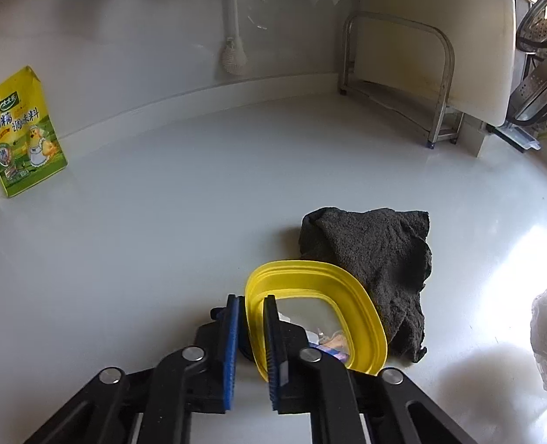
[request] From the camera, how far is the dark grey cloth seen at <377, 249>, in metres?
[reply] It's 0.170 m away.
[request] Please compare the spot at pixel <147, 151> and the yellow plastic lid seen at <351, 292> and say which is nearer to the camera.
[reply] It's the yellow plastic lid seen at <351, 292>.
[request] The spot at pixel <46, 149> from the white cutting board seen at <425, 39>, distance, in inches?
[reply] Straight line: 21.3 in.
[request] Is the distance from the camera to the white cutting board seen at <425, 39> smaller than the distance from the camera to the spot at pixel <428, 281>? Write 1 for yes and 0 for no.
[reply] 0
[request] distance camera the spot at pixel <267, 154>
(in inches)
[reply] Depth: 11.6 in.
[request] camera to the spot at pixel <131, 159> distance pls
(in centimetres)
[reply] Roughly 30.0 cm from the viewpoint.
